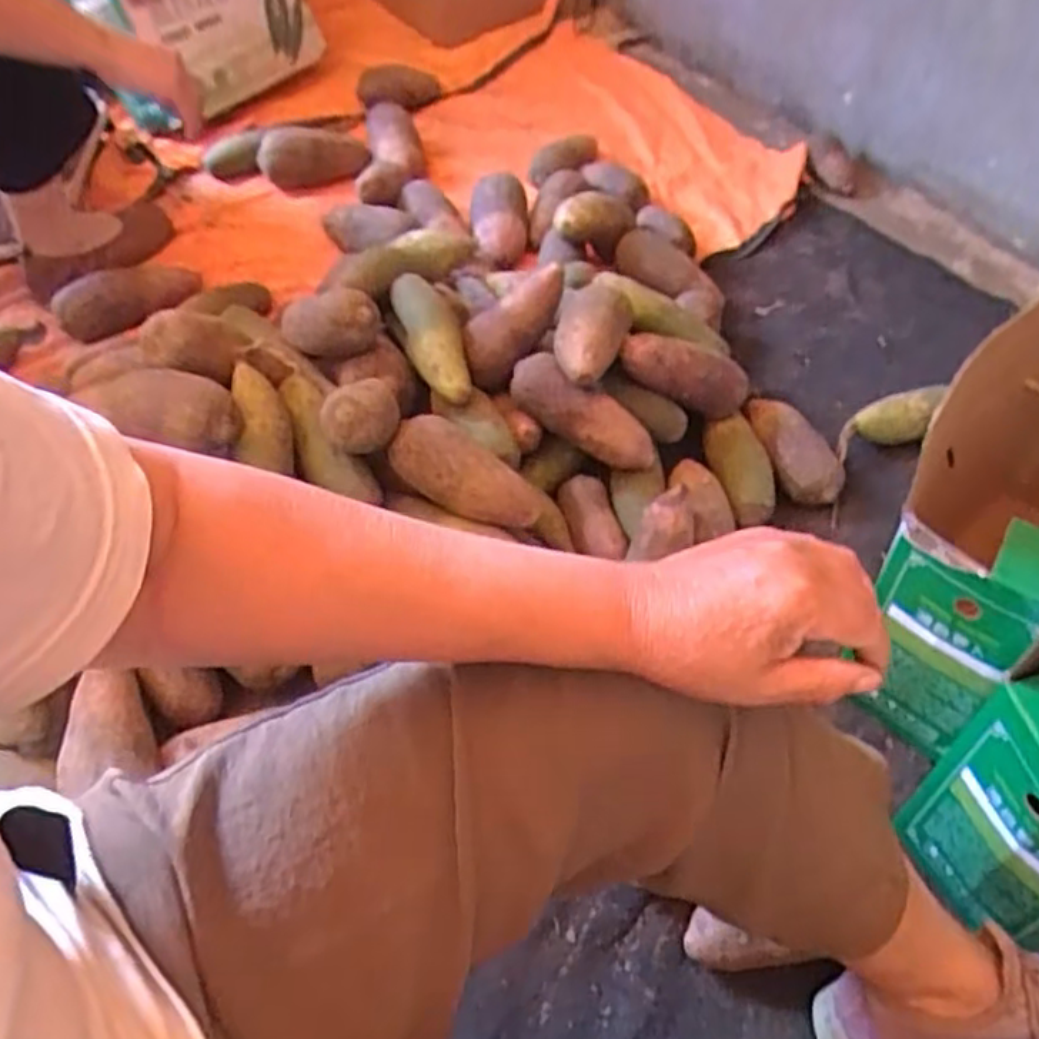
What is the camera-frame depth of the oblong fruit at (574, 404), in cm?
93.2
